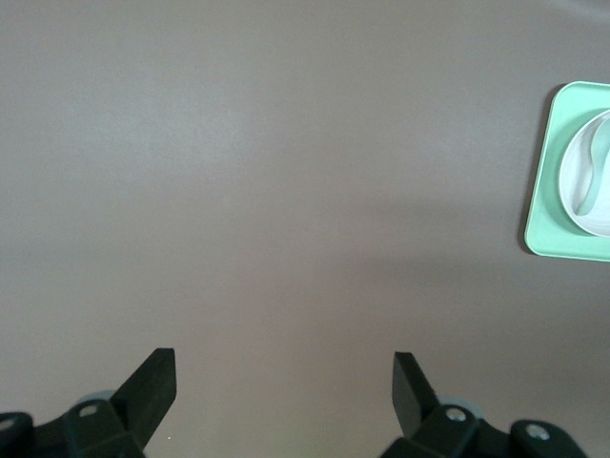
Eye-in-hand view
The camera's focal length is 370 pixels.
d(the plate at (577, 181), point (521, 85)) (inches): 7
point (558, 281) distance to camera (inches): 24
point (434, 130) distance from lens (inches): 22
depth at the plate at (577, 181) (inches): 22
